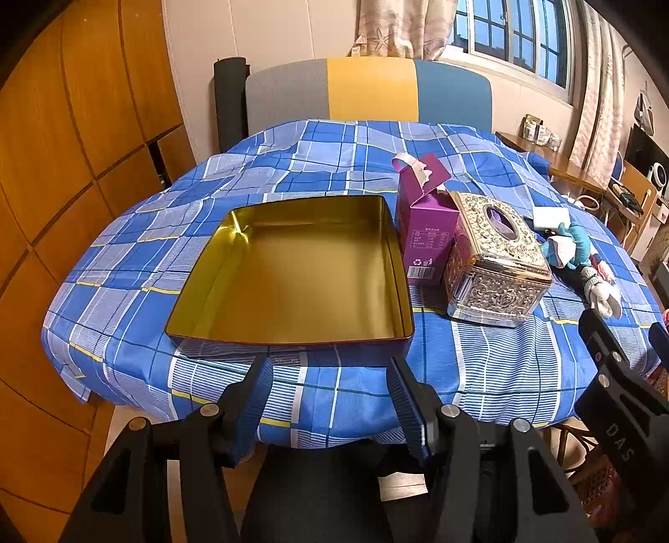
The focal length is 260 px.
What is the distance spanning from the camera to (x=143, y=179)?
2.928 ft

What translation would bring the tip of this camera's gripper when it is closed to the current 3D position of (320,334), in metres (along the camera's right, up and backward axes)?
(-0.009, -0.016, -0.170)

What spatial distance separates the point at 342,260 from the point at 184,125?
150.0 cm

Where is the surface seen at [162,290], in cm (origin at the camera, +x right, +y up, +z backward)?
(-28.6, 0.1, -37.8)

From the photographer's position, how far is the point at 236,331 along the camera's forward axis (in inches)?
12.34

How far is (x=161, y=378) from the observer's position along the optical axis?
275mm

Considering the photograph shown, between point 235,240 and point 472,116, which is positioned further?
point 472,116

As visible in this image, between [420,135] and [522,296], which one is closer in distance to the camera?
[522,296]

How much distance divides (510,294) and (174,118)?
1.647 meters

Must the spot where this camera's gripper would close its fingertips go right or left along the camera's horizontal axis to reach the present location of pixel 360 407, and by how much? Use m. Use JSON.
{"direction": "right", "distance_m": 0.032}

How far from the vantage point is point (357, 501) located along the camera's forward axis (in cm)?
23.5

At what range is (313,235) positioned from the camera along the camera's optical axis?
432mm

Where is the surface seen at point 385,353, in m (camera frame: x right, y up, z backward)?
(0.055, -0.060, -0.241)

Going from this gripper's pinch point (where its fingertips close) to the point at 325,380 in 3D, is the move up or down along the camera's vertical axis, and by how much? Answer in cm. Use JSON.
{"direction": "down", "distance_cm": 5.9}

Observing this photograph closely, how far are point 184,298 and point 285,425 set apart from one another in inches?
7.95

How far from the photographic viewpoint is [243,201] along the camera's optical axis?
53.0 centimetres

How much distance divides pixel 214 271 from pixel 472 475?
406 millimetres

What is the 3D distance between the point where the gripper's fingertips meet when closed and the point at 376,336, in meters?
0.172

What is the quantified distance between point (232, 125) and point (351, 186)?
0.918m

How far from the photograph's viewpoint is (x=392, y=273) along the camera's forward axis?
0.340 m

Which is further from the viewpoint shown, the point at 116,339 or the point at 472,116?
the point at 472,116

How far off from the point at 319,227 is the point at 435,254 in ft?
0.728

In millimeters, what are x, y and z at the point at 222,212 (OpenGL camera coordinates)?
(-238, 177, -523)

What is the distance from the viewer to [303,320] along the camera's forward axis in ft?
1.038

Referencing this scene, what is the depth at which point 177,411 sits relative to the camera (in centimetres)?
26.4

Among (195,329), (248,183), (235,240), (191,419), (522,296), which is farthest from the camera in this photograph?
(248,183)

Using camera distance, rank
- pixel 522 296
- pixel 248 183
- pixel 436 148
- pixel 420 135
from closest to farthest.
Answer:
pixel 522 296, pixel 248 183, pixel 436 148, pixel 420 135
